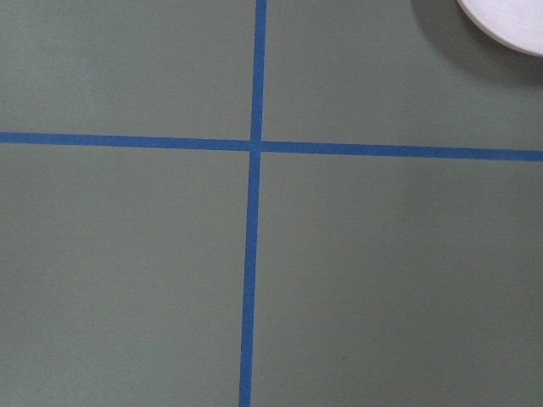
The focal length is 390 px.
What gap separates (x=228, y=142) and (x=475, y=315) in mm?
268

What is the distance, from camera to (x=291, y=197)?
1.170 ft

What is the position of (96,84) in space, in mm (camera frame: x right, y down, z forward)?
(-164, -113, 368)

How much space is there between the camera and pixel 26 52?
0.37 metres

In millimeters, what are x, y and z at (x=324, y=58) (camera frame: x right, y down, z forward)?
(49, -137, 367)

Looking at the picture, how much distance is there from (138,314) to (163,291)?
1.16 inches

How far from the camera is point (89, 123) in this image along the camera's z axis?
0.36m

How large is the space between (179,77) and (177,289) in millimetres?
195

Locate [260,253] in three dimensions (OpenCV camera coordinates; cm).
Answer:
(-1.0, 4.4, 35.3)

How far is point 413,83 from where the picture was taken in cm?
36.4

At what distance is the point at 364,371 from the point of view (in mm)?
343

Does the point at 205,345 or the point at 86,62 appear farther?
the point at 86,62

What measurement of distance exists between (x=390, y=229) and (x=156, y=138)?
22.9 centimetres

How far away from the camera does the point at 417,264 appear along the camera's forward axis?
0.35m

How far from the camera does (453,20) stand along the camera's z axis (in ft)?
1.21

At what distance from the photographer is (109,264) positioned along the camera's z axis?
354 millimetres

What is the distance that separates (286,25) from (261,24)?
23 millimetres

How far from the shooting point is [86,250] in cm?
35.5

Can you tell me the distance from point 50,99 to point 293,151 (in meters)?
0.23

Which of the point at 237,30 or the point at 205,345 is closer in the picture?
the point at 205,345
